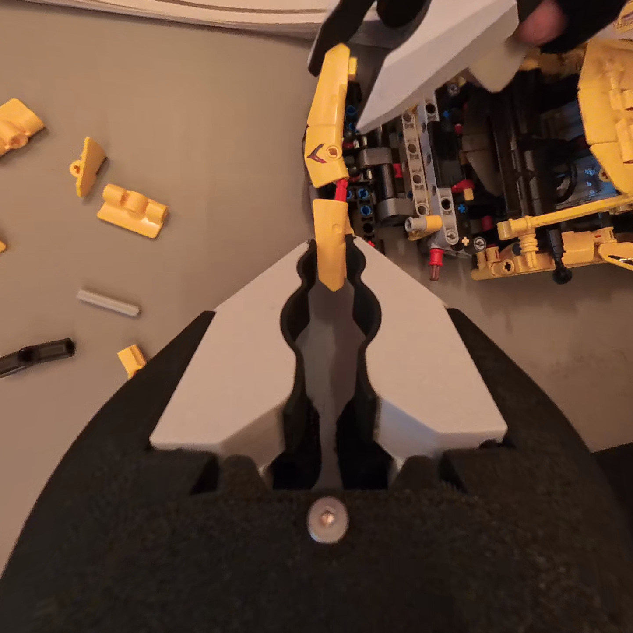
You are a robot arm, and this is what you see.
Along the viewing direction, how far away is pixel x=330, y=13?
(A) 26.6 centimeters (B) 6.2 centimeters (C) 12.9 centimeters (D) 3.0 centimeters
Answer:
C
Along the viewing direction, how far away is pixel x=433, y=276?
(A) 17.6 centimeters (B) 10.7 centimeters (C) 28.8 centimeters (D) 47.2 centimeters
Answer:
A
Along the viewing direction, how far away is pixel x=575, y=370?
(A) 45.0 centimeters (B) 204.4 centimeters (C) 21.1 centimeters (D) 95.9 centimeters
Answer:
C
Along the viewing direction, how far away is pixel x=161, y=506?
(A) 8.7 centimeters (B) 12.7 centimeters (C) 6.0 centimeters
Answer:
C
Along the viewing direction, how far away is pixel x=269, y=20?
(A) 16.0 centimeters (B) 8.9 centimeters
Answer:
A
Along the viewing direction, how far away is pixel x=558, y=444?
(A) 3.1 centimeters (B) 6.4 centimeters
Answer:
B
